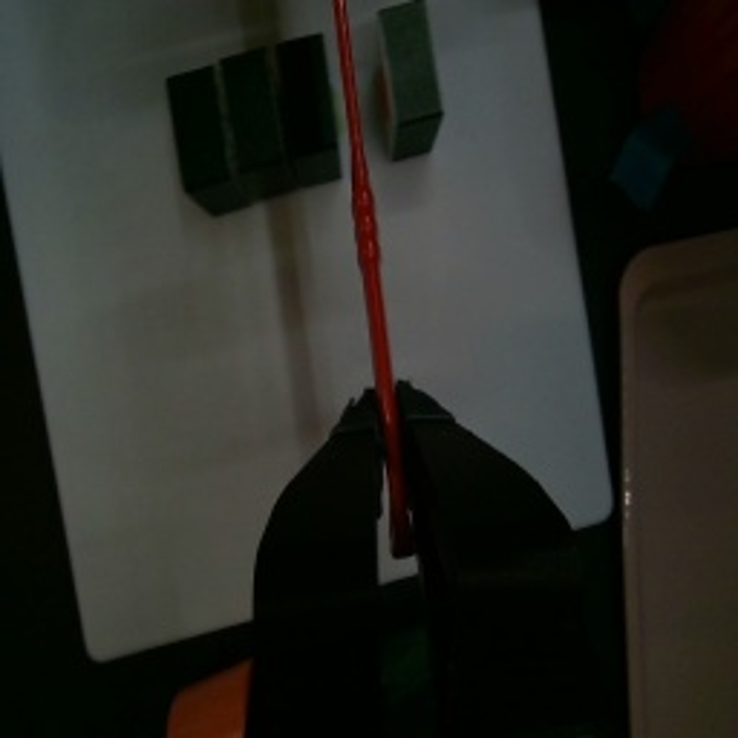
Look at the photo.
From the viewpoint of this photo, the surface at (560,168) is 0.213 m away.
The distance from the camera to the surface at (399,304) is 0.215 m.
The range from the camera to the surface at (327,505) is 0.084 m.
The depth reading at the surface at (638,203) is 0.211 m.
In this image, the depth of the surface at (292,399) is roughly 0.217 m.
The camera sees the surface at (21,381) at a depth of 0.218 m.
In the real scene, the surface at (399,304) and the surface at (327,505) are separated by 0.139 m, point to point.
